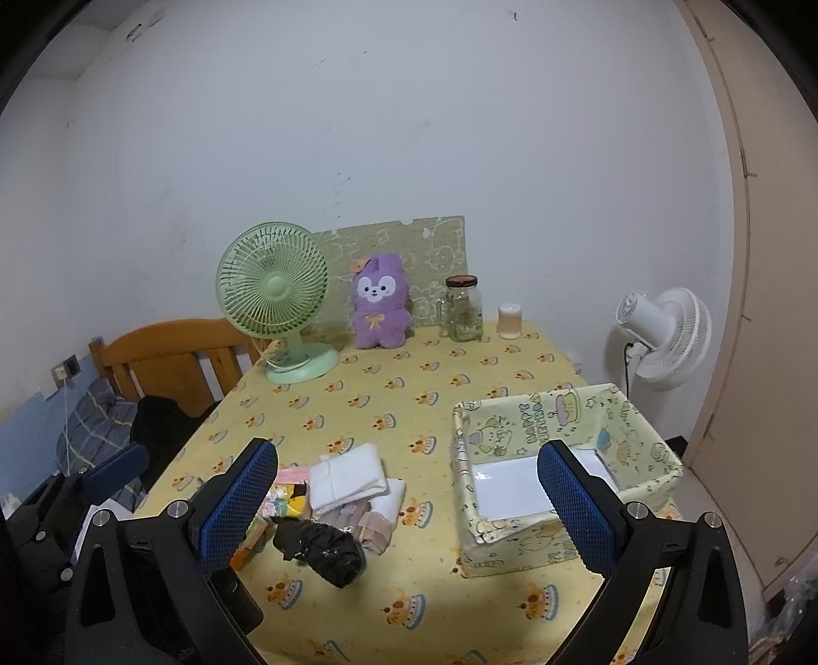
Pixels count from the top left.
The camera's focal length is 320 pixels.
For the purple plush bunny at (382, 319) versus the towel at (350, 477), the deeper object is the purple plush bunny.
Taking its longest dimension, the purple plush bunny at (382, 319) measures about 220 millimetres.
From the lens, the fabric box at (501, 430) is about 326 millimetres away.
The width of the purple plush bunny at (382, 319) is 123 millimetres.
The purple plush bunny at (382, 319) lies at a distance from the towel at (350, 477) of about 438 millimetres.
